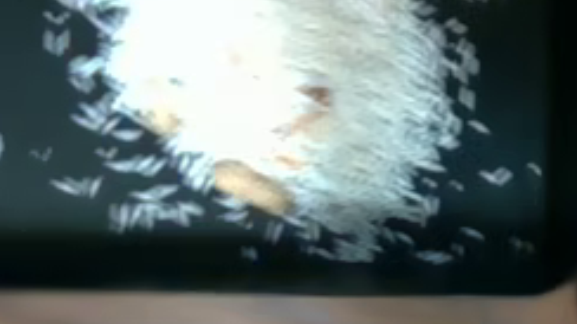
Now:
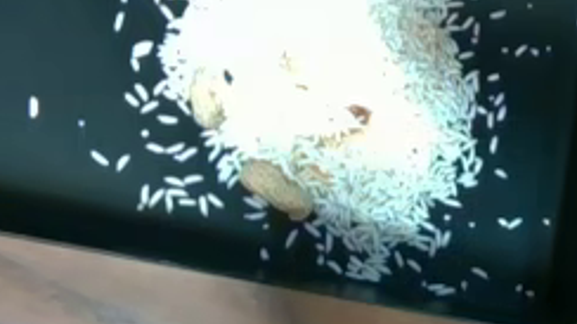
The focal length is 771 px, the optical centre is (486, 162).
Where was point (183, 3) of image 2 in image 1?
[121, 12]
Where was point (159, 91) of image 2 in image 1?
[109, 107]
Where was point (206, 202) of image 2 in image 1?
[185, 212]
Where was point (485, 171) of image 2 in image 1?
[466, 129]
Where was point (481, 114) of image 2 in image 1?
[452, 70]
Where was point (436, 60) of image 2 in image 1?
[393, 22]
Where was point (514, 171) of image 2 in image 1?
[495, 124]
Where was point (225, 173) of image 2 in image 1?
[198, 180]
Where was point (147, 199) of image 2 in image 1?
[125, 219]
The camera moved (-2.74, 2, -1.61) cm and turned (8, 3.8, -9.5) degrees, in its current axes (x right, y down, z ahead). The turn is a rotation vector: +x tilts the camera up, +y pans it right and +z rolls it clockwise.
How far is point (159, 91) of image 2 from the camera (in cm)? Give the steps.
Same point in image 1: (109, 107)
Lens distortion: small
Without the rotation = (109, 107) rotated by (-8, -3.8, 9.5) degrees = (52, 147)
Shift in x = 52 - 159 = -107 px
Pixels from centre = 52 - 486 = -434 px
Depth = (focal length × move right - pixels from centre × move ahead) / shift = (771 × (-2.74) - (-434) × (-1.61)) / (-107) = (-2112.54 - 698.74) / (-107) = -2811.28 / (-107) = 26.3 cm
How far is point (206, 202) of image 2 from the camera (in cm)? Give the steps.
Same point in image 1: (185, 212)
Lens distortion: small
Without the rotation = (185, 212) rotated by (-8, -3.8, 9.5) degrees = (106, 267)
Shift in x = 106 - 206 = -100 px
Pixels from centre = 106 - 486 = -380 px
Depth = (focal length × move right - pixels from centre × move ahead) / shift = (771 × (-2.74) - (-380) × (-1.61)) / (-100) = (-2112.54 - 611.8) / (-100) = -2724.34 / (-100) = 27.2 cm
